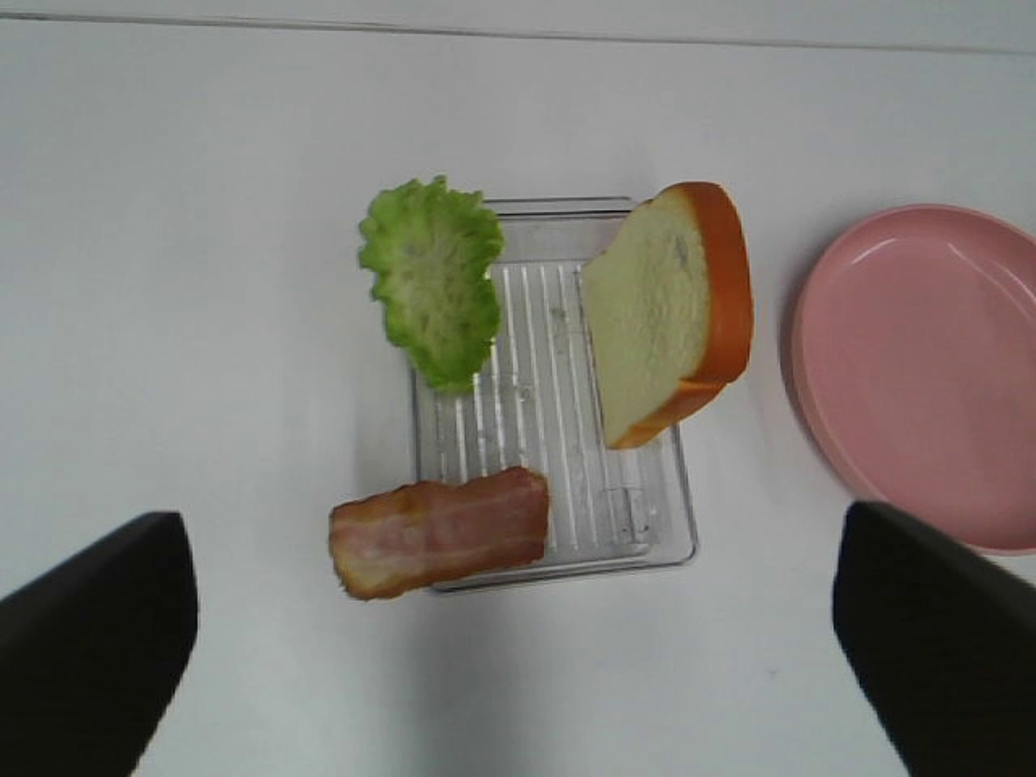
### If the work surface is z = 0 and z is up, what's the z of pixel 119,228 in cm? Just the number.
0.0

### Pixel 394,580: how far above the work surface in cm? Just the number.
6.4

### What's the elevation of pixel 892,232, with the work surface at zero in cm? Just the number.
1.6

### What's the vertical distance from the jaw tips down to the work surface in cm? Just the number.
30.0

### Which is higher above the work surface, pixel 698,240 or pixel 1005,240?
pixel 698,240

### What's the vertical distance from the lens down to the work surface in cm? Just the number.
42.3

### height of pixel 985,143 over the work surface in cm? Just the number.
0.0

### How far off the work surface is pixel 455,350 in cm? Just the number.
2.2

